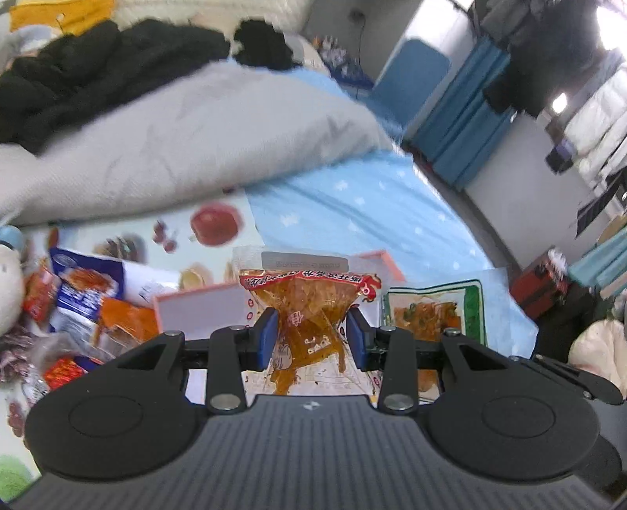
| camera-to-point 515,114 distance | 1389 mm |
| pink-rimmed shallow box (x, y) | 196,310 |
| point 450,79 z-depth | 1881 mm |
